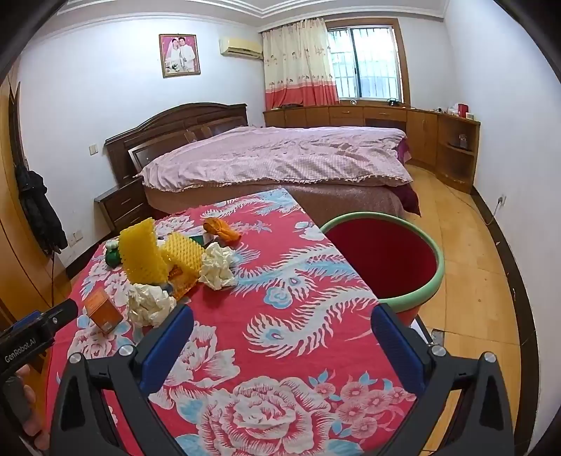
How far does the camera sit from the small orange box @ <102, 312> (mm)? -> 213 millimeters.
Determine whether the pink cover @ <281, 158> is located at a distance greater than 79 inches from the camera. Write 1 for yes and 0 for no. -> 0
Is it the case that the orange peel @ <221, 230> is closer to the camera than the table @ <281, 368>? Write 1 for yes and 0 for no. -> 0
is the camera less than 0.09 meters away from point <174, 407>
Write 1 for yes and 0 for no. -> 0
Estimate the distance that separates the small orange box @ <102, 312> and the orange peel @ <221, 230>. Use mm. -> 240 millimeters.
